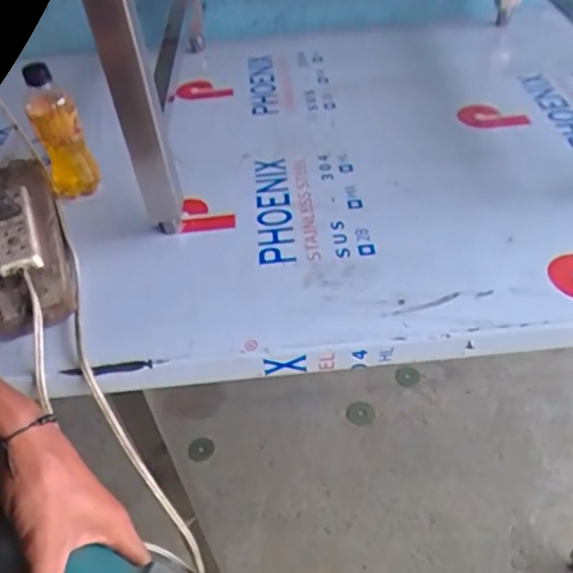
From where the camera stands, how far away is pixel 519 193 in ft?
2.290

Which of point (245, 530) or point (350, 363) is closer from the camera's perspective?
point (350, 363)

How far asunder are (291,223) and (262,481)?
32.96 inches

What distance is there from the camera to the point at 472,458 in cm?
135.8

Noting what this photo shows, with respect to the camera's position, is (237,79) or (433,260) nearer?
(433,260)

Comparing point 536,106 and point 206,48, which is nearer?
point 536,106

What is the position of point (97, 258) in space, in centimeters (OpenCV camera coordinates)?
(-26.7, -4.0, 81.3)

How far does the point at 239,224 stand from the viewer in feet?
2.339

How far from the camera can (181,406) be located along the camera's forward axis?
1.475 metres

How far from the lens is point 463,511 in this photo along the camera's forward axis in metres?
1.283

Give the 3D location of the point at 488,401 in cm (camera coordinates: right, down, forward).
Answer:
(50.9, 28.9, 144.5)

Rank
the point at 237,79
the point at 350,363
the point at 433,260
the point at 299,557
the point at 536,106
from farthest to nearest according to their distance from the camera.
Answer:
the point at 299,557 → the point at 237,79 → the point at 536,106 → the point at 433,260 → the point at 350,363

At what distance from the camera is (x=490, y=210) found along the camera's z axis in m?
0.690

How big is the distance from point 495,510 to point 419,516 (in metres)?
0.167

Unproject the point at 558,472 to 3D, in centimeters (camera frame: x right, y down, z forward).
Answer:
(61.7, 42.1, 130.2)

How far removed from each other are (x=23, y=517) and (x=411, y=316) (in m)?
0.375

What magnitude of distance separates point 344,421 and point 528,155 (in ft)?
3.010

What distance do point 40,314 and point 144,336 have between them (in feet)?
0.481

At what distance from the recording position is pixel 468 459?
135.9 centimetres

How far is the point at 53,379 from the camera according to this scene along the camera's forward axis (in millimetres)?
569

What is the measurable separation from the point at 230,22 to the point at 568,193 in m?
0.769

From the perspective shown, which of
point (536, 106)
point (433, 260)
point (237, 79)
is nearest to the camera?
point (433, 260)

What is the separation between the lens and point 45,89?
2.260 ft
